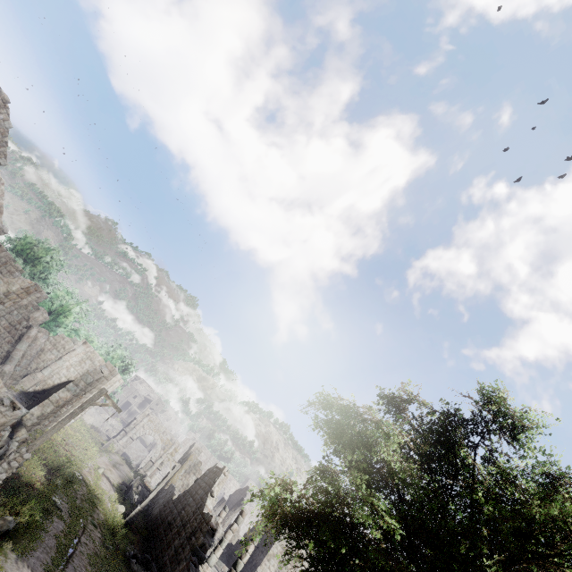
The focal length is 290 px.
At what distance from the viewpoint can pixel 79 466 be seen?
21.5 meters

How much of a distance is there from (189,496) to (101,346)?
27.4 m

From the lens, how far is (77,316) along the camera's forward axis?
34562mm

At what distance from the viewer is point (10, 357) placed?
22.8m

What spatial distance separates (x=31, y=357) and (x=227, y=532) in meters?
21.1

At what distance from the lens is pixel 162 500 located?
88.1ft

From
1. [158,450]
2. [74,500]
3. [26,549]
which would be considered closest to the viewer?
[26,549]

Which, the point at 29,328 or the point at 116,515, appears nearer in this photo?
the point at 116,515

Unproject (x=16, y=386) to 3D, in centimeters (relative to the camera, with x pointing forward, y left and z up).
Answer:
(2338, 2202, -822)

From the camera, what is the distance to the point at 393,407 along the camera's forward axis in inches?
480

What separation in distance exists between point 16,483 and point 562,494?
66.0 ft

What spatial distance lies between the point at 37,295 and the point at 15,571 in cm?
2266

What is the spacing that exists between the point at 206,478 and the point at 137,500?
32.7 feet

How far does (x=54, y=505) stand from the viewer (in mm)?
13938

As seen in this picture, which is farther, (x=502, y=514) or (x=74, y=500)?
(x=74, y=500)

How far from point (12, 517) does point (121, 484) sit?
803 inches

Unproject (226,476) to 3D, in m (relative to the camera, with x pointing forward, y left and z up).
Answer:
(21.58, 4.48, -14.40)

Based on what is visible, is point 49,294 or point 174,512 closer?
point 174,512

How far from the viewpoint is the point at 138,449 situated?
50.3 m

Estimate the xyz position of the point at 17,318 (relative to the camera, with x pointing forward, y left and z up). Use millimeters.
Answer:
(24234, 22758, -2764)

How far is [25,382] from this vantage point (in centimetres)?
2620

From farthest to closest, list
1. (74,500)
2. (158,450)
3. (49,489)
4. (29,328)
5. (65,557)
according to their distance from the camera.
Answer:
(158,450), (29,328), (74,500), (49,489), (65,557)

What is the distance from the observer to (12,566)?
895 centimetres
